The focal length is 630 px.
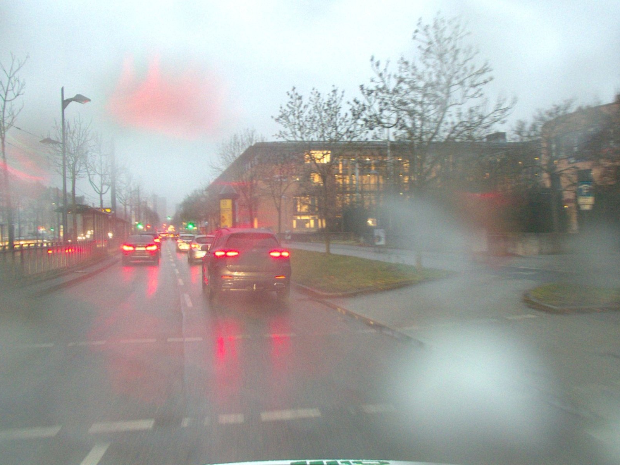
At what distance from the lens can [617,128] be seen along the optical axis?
874 inches

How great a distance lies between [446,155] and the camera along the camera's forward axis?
65.2 feet

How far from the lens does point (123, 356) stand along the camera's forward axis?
26.6 ft

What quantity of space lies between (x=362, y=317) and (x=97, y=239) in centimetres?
2282

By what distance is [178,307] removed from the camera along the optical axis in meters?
13.4

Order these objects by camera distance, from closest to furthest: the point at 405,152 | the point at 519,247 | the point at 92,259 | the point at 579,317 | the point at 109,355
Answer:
the point at 109,355 → the point at 579,317 → the point at 405,152 → the point at 92,259 → the point at 519,247

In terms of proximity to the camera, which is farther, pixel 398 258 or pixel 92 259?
pixel 92 259

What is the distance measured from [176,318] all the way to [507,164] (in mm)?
24586

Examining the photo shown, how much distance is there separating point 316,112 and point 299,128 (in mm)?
1540

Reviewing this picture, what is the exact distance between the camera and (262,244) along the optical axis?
13458 millimetres

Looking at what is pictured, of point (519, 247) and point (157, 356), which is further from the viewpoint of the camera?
point (519, 247)

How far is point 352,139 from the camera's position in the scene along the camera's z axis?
31274 mm

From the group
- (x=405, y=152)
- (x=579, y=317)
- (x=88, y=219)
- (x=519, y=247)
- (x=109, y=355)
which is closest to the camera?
(x=109, y=355)

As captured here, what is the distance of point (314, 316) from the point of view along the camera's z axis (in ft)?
44.0

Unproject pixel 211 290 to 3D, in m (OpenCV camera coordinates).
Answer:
(-2.09, 1.17, 13.32)

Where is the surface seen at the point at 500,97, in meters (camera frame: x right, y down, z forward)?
(5.66, -3.82, 18.60)

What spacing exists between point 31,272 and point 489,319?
40.4ft

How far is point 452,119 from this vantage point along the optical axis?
72.4 feet

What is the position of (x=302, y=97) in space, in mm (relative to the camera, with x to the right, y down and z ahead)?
(-366, -6334, 30751)

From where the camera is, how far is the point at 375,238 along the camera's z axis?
119ft

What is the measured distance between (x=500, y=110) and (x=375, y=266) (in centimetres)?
763

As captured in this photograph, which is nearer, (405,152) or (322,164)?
(405,152)

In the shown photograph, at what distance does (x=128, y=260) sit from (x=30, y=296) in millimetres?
16971
